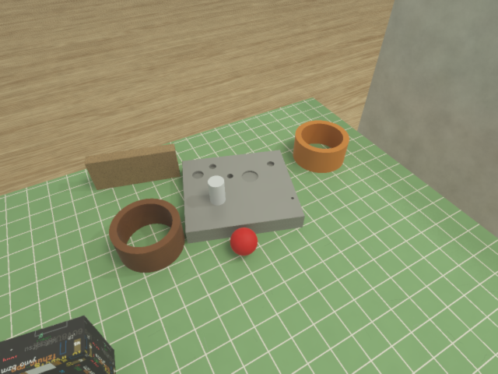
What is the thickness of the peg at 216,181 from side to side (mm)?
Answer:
24 mm
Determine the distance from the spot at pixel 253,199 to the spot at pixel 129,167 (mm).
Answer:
217 mm
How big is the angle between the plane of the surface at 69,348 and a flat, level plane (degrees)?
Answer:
0 deg
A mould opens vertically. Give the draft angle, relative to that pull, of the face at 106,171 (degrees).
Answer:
0 deg
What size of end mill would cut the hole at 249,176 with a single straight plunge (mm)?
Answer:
28 mm
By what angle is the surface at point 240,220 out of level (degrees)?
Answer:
1 deg
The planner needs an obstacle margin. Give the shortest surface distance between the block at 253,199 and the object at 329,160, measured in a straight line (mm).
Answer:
30 mm
